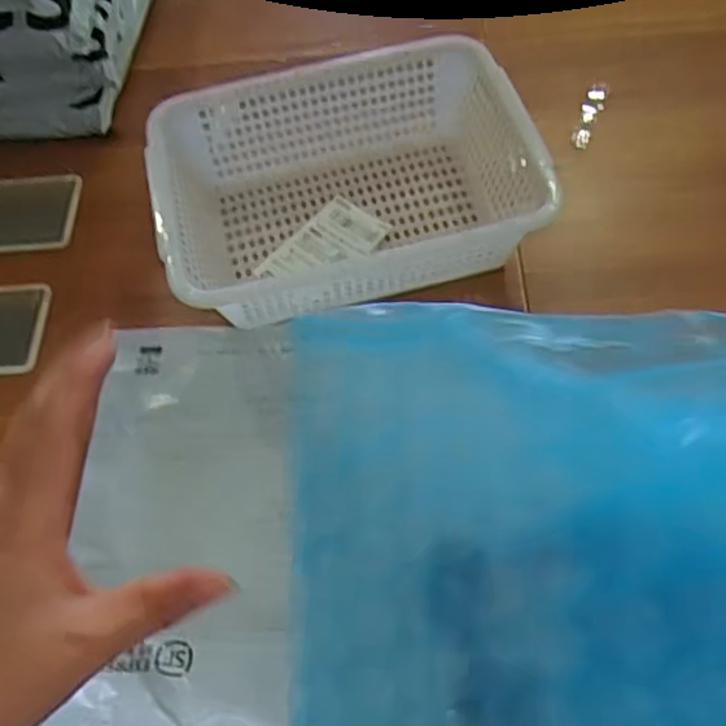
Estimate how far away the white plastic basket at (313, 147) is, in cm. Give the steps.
Endpoints: (155, 232), (546, 144)
Physical size ≈ 39.2 cm
Size in pixels = sqrt((546 - 155)^2 + (232 - 144)^2) = 401 px
Focal length ≈ 750 px
Distance = focal length * physical size / size in pixels = 750 * 39.2 / 401 = 73.3 cm
